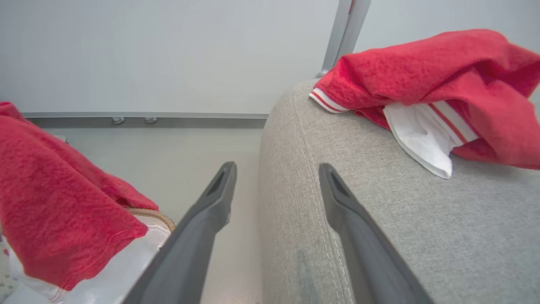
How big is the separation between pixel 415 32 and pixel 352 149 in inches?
21.84

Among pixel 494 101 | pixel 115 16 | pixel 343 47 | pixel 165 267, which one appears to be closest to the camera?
pixel 165 267

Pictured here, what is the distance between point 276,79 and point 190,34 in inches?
10.02

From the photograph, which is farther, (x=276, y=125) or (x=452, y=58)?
(x=276, y=125)

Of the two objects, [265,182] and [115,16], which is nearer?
[265,182]

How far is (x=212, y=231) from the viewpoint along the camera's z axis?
7.9 cm

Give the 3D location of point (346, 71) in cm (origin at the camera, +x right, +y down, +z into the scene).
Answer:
(9.1, -9.4, 24.3)

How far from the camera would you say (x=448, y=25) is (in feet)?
1.759

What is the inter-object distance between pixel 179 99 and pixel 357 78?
553 mm

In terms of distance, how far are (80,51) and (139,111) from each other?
203mm

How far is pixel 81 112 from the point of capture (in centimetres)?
62.2

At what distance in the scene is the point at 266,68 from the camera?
587mm

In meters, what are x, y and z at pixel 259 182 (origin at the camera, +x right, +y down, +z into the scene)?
(-0.018, 0.057, 0.372)

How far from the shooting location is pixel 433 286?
13.0 cm

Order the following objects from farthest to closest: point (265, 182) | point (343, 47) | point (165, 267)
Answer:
point (343, 47) > point (265, 182) > point (165, 267)

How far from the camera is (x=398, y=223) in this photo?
0.527 ft

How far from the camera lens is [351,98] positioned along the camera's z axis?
0.232 metres

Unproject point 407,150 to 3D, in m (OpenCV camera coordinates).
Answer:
(0.138, -0.001, 0.205)

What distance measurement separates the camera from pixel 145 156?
0.628 m

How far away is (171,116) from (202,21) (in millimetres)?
313

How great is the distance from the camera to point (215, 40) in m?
0.520

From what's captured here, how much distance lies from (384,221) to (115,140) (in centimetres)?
77.9

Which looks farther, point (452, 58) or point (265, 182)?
point (265, 182)
